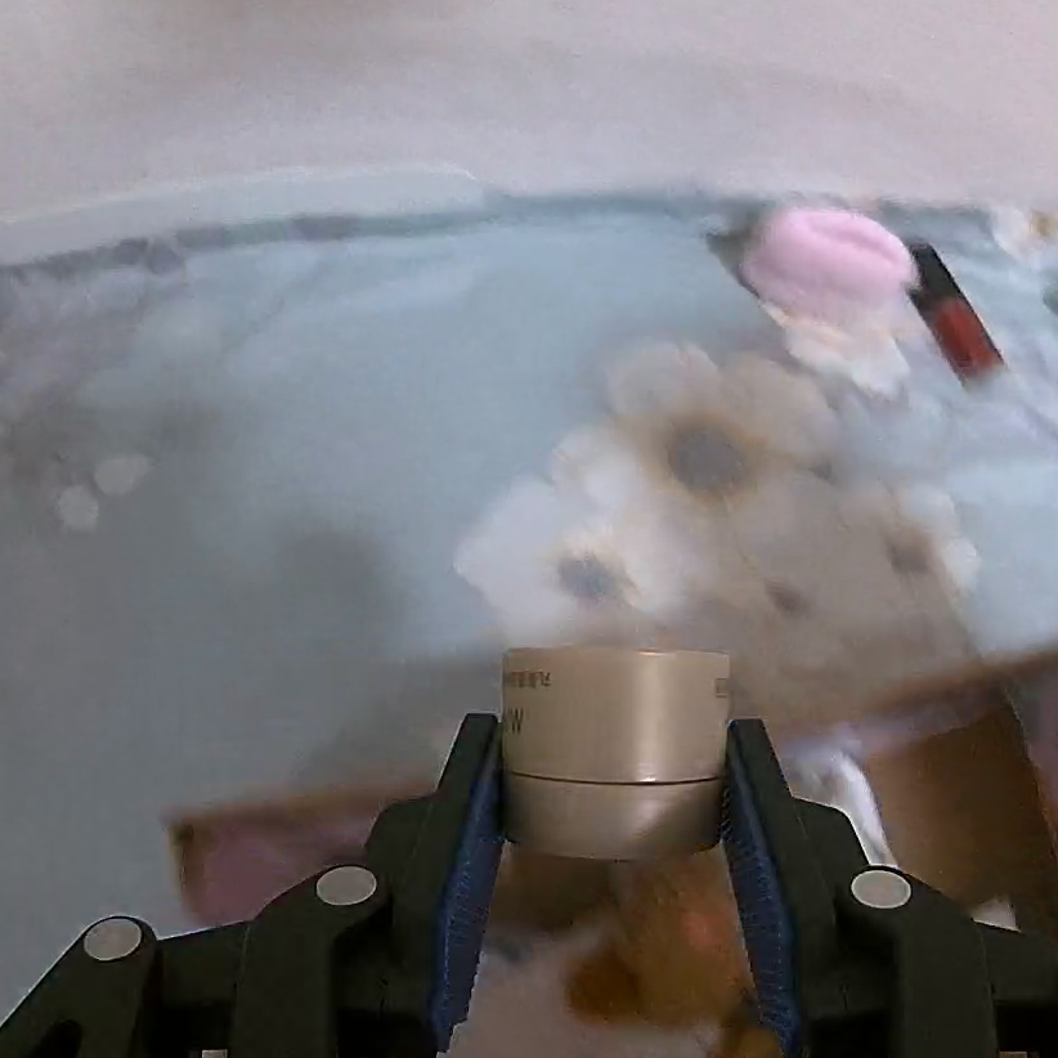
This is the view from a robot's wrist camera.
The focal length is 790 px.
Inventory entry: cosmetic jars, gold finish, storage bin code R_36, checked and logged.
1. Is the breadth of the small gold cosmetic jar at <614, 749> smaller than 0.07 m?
Yes.
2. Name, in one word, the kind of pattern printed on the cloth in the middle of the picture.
Flowers
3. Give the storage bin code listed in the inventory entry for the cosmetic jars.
The storage bin code listed for the cosmetic jars is R_36.
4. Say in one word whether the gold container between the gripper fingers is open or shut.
Shut
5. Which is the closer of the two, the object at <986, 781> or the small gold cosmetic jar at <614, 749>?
small gold cosmetic jar
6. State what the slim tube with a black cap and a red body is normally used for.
It looks like a lip makeup tube, which is normally used to add colour to the lips.
